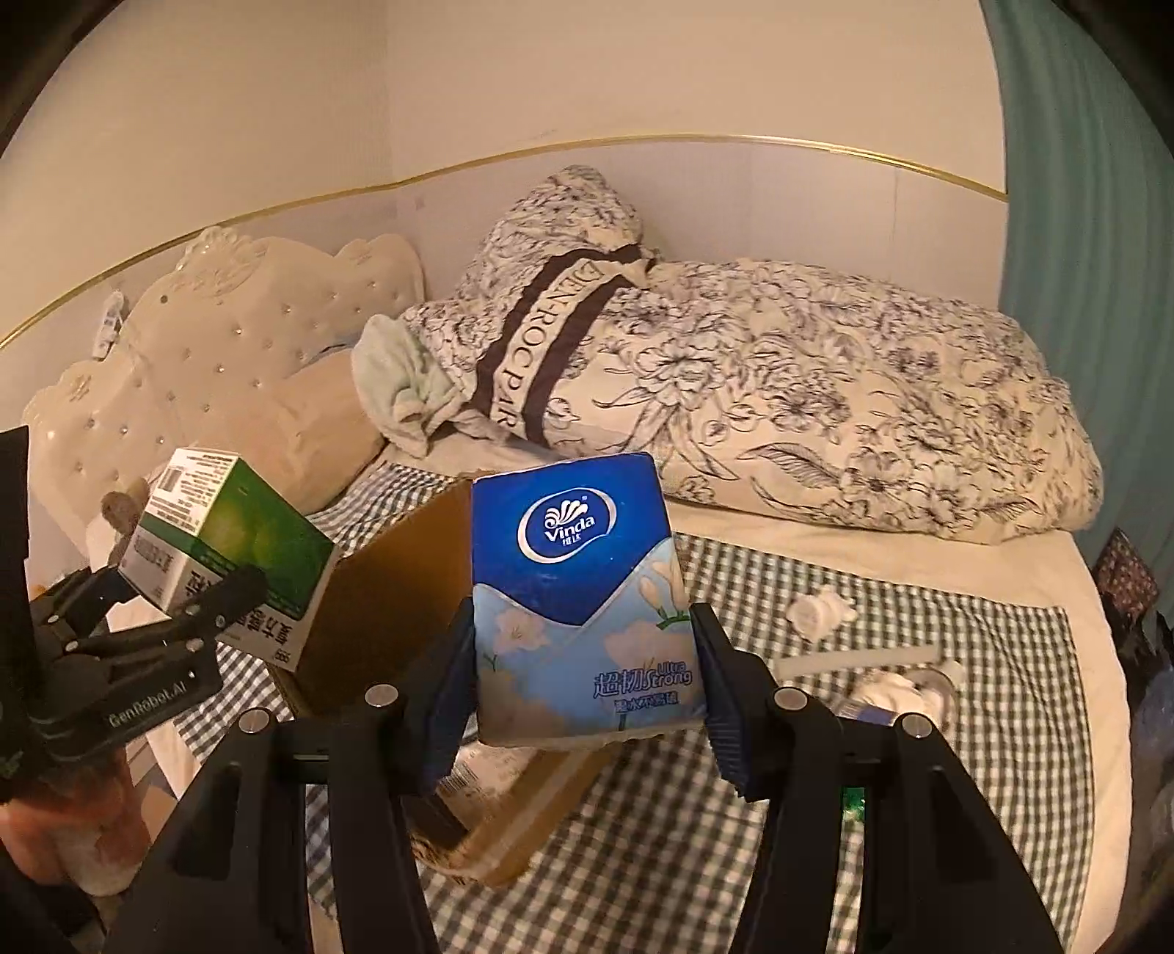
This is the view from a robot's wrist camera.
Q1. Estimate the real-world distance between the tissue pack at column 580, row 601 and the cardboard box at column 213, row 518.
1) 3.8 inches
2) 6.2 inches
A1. 2

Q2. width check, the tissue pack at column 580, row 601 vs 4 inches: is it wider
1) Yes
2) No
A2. 2

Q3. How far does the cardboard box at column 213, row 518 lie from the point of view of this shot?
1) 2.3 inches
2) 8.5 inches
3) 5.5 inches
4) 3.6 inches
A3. 3

